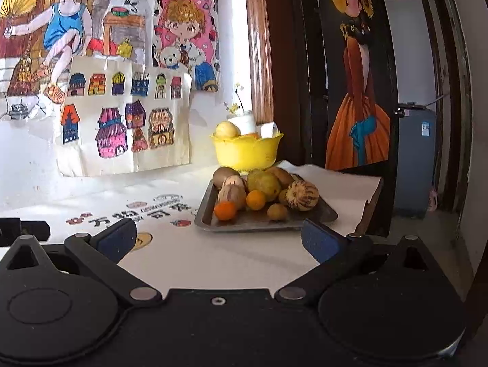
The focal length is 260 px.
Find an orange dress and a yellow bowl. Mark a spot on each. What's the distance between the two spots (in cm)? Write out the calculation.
Orange dress: pixel (358, 104), depth ~ 106.1 cm
Yellow bowl: pixel (243, 153), depth ~ 65.1 cm
Difference in the image plane ~ 65.0 cm
Depth difference = 106.1 - 65.1 = 41.0 cm
Total distance = sqrt(difference in the image plane**2 + depth difference**2) = sqrt(65.0**2 + 41.0**2) = 76.9 cm
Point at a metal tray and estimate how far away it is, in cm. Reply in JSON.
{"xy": [205, 215], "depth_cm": 37.4}
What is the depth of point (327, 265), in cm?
6.6
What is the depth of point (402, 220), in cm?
152.1
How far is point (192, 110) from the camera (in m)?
0.719
